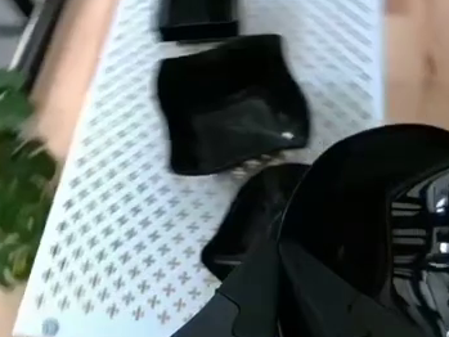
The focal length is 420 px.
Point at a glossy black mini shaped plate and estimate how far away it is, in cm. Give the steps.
Location: (230, 95)
Edge pixels: (168, 122), (296, 84)
Span in the image = sqrt((296 - 168)^2 + (122 - 84)^2) = 134 px
Physical span ≈ 8.6 cm
Depth = focal length * physical span / span in the image = 420 * 8.6 / 134 = 27.0 cm
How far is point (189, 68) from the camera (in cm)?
27.0
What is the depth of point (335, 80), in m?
0.302
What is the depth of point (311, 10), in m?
0.332
